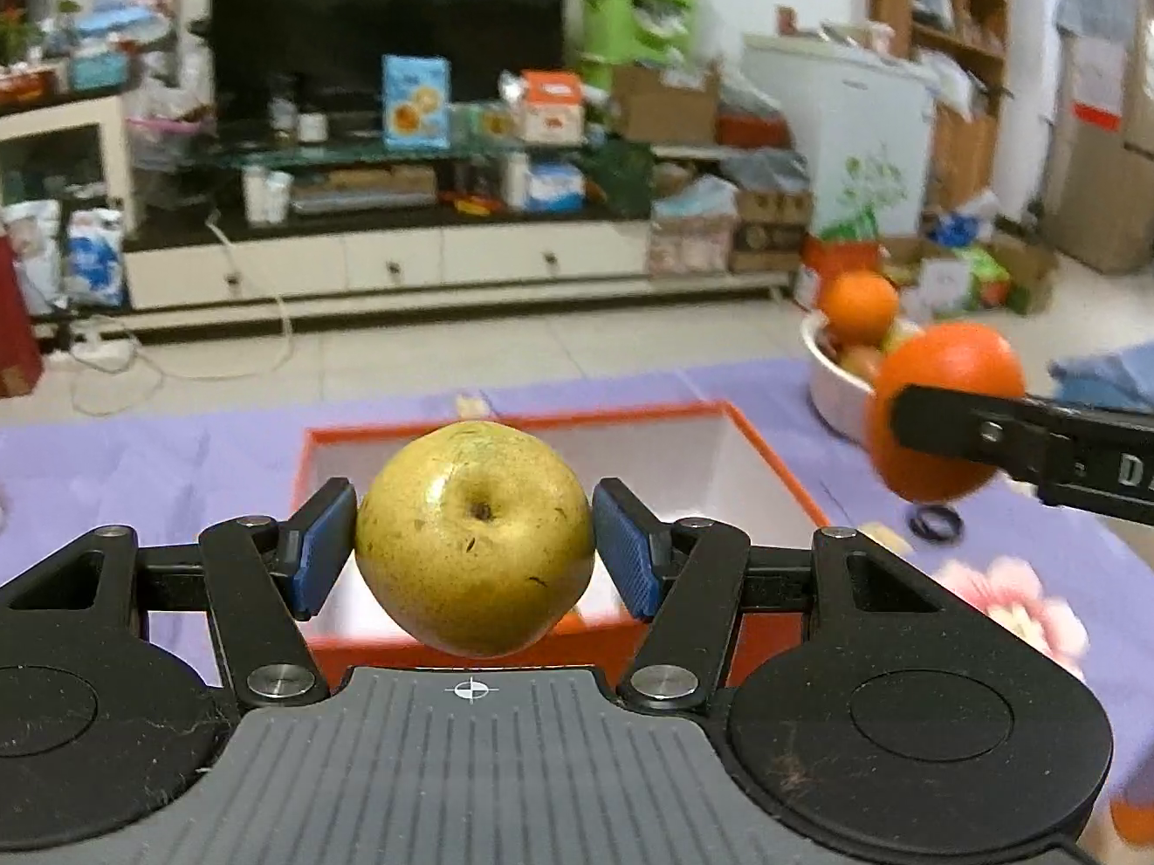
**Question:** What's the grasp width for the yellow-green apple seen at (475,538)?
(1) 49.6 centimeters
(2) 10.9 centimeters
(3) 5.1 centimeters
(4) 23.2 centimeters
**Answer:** (3)

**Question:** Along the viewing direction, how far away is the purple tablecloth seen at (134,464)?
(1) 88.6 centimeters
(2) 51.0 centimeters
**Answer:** (2)

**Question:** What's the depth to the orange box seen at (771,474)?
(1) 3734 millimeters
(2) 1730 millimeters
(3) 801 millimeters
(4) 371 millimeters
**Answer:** (4)

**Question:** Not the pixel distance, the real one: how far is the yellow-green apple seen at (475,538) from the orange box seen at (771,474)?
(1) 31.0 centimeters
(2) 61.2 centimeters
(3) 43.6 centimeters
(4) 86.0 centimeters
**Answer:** (1)

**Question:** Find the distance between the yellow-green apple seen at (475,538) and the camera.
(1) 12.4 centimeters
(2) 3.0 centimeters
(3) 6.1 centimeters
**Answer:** (1)

